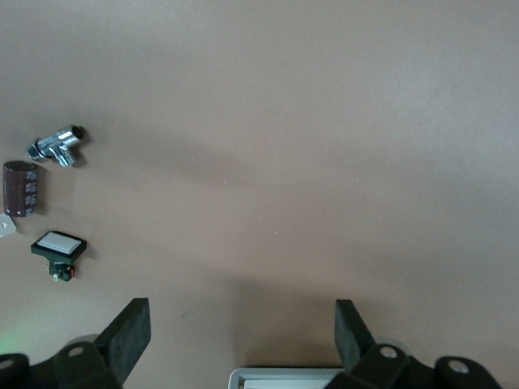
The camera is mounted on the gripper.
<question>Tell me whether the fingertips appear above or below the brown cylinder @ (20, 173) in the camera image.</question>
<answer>below</answer>
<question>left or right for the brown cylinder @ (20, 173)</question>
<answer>left</answer>
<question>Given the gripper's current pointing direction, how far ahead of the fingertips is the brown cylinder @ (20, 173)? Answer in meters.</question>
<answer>about 0.189 m</answer>
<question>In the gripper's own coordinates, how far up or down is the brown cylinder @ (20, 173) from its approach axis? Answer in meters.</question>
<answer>up by 0.073 m</answer>
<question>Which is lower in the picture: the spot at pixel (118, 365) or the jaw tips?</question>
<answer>the spot at pixel (118, 365)</answer>
